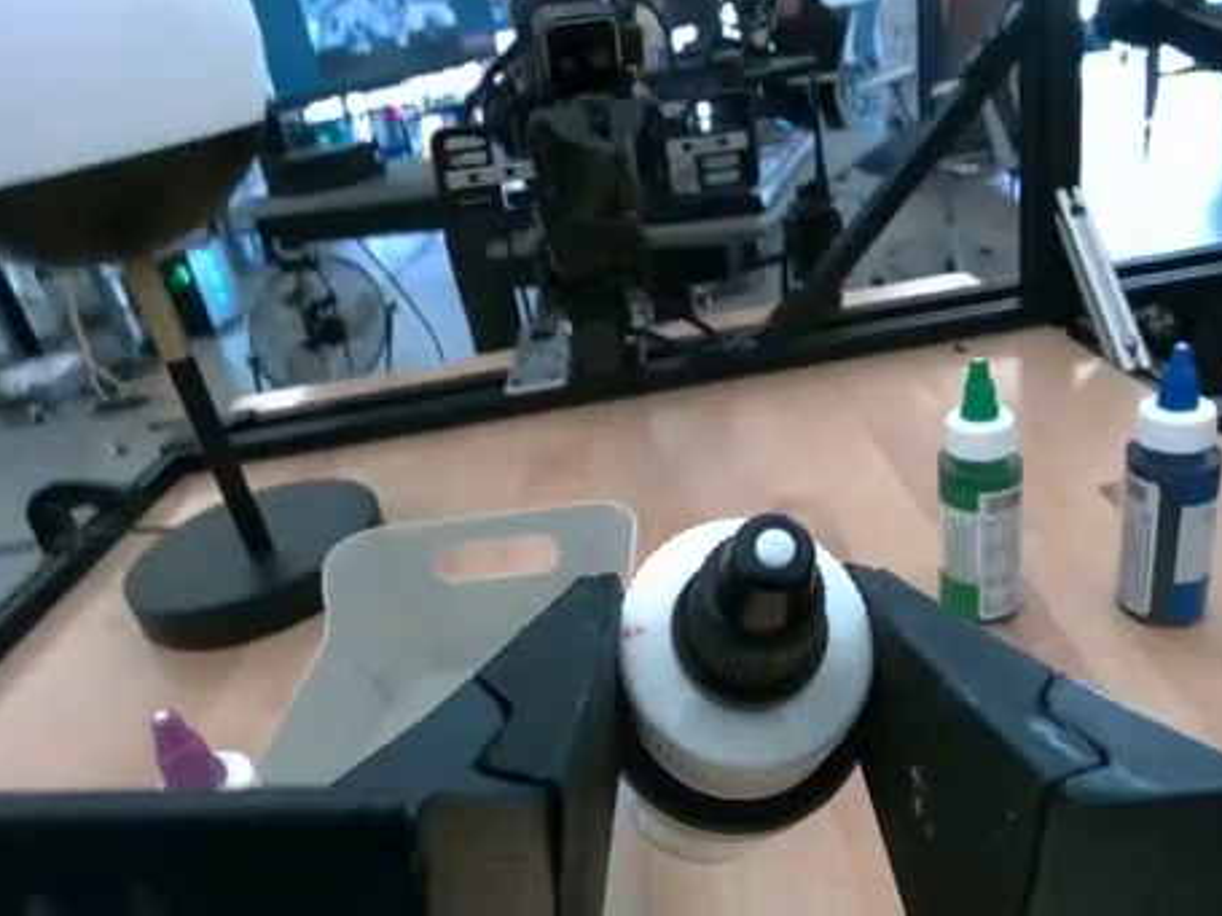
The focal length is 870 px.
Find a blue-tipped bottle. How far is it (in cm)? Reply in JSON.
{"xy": [1169, 455], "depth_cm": 33.6}
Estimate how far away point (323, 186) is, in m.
1.211
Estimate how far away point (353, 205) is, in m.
1.129
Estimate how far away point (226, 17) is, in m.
0.410
